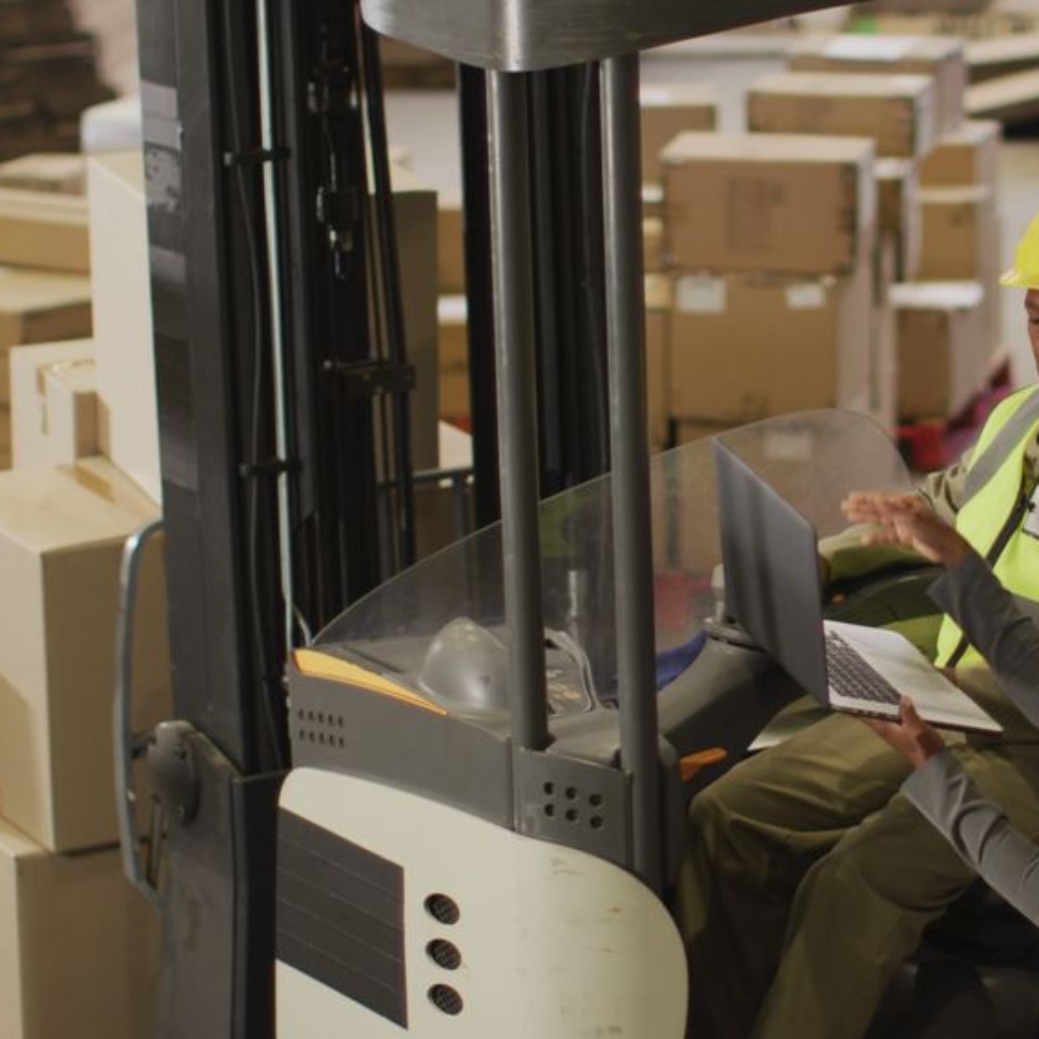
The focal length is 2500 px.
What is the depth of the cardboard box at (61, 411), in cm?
539.1
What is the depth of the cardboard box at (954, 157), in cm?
999.2
